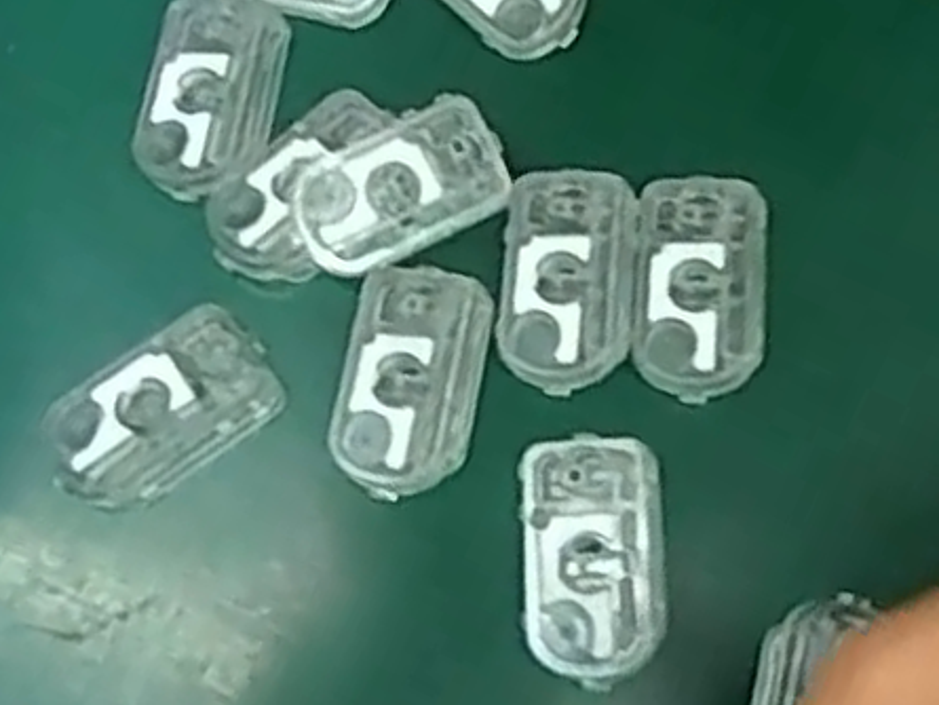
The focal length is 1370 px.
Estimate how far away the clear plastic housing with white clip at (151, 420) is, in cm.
22.1
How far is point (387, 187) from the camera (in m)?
0.222
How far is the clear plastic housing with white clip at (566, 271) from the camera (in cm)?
22.6
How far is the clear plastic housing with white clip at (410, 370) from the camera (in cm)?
22.1
